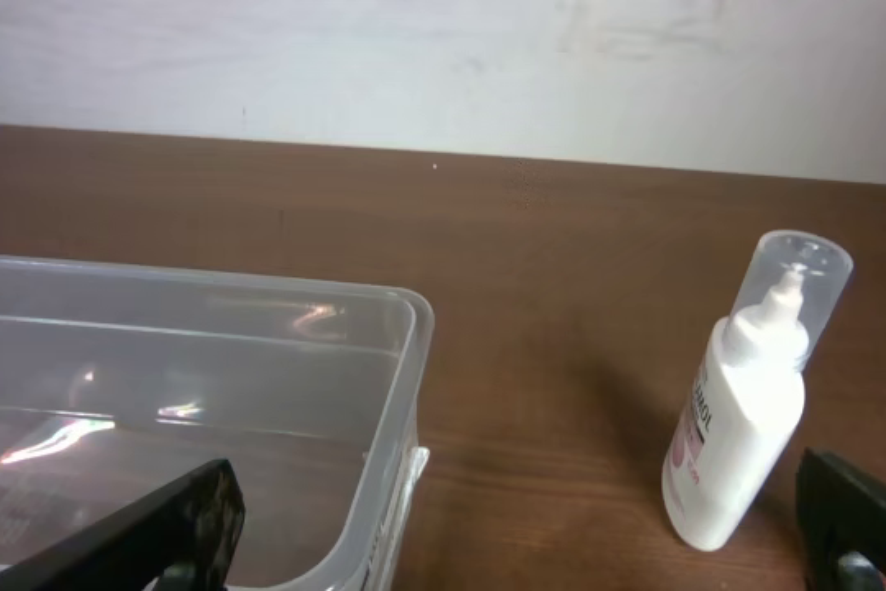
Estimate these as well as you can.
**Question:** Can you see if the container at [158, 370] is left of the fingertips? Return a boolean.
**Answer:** true

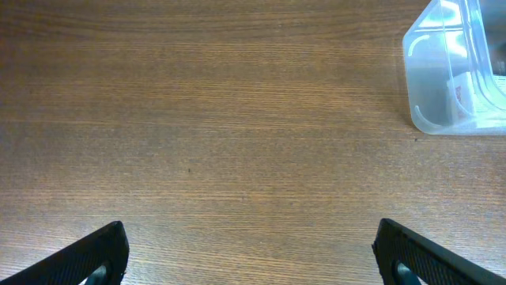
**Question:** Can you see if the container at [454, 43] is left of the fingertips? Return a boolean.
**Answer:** false

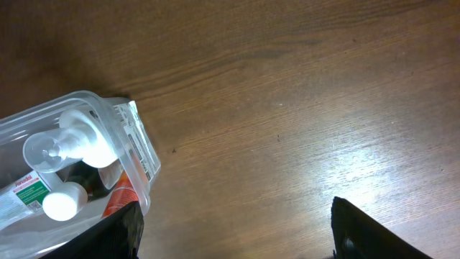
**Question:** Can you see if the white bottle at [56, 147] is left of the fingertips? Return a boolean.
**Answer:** true

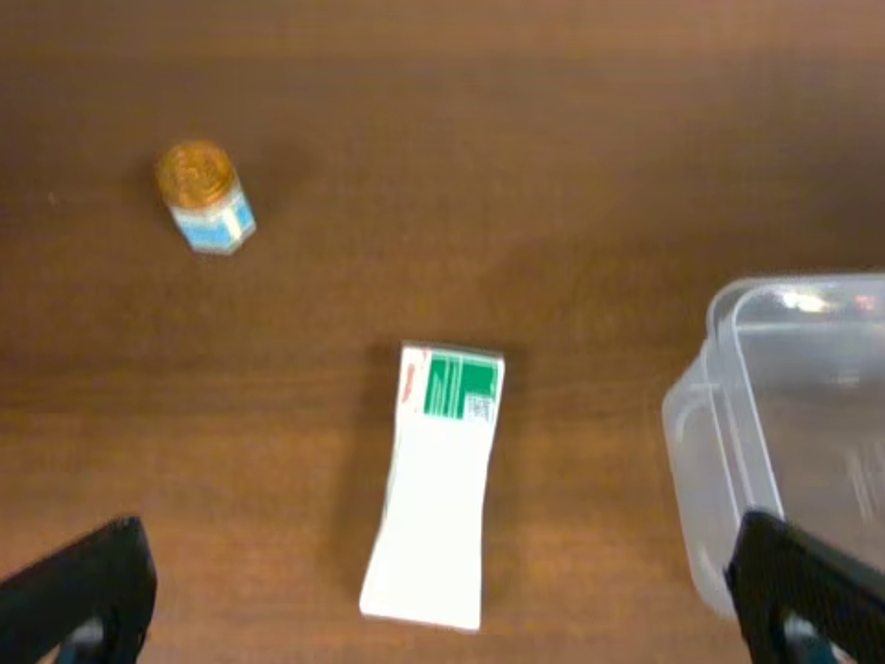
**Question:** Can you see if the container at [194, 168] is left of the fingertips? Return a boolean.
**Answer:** true

